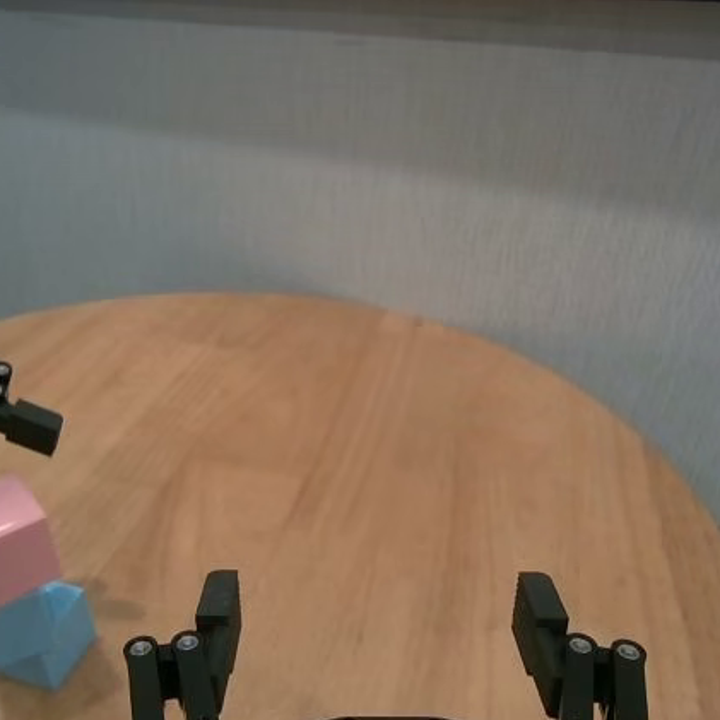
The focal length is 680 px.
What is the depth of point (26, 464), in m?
0.399
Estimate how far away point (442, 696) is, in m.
0.276
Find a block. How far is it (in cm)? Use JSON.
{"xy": [47, 669], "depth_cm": 26.7}
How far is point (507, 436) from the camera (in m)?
0.430
